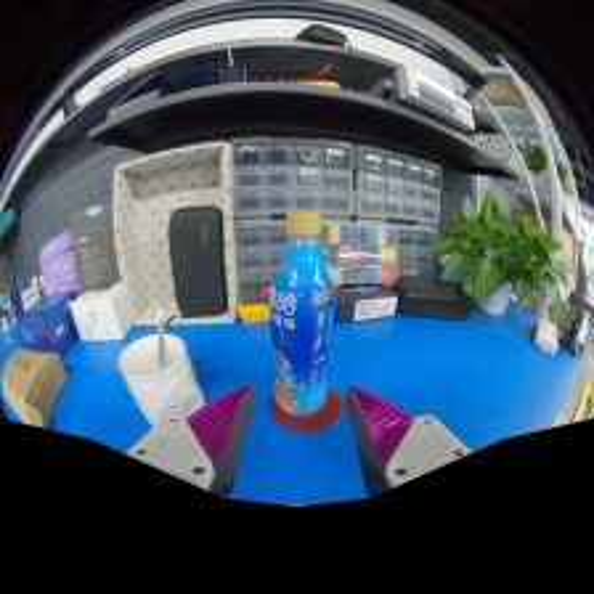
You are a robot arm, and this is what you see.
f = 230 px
gripper opening for the blue bottle seen at x=300, y=293 (cm)	5.3
closest between the blue bottle seen at x=300, y=293 and the leafy green plant seen at x=486, y=247	blue bottle
distance between the white cup seen at x=173, y=391 and the yellow cap seen at x=311, y=224 (cm)	20.1
viewer distance to the white cup seen at x=173, y=391 (cm)	18.9
